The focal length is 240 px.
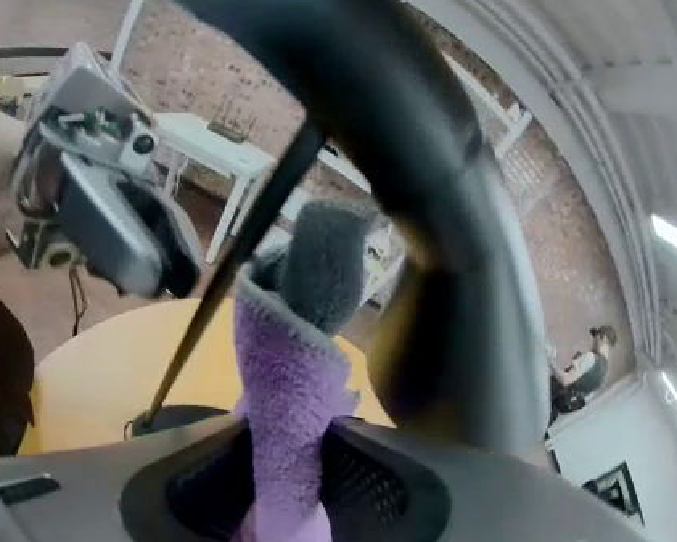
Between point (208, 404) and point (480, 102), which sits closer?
point (208, 404)

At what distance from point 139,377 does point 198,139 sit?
1450 mm

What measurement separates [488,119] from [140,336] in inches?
81.55

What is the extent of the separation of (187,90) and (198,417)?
8.412 feet

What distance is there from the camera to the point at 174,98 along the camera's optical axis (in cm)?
166.7

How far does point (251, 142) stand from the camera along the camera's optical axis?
1.905 metres

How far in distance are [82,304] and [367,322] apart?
227.0 centimetres

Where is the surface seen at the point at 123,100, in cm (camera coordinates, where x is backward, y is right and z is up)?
(-11.5, -15.1, 13.4)

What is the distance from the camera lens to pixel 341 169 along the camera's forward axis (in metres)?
1.413

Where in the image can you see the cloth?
(283, 388)

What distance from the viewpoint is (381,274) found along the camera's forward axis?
1773 millimetres

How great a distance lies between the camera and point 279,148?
1938 millimetres

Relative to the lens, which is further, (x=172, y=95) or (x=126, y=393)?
(x=172, y=95)

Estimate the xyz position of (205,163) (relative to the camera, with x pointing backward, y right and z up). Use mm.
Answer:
(-1264, -781, 676)

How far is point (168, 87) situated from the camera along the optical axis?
160.5cm

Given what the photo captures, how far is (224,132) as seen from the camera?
145.2 centimetres

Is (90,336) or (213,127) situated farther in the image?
(213,127)

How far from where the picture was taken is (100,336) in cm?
28.0
